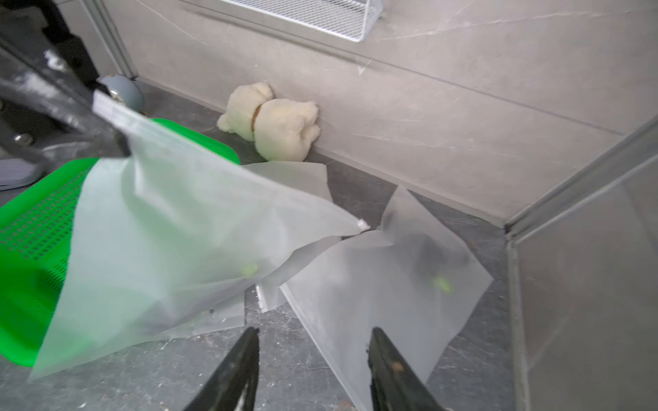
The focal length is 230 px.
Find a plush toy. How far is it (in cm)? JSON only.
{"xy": [275, 123], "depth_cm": 48.8}
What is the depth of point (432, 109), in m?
0.44
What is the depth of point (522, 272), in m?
0.49
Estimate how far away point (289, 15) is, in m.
0.33
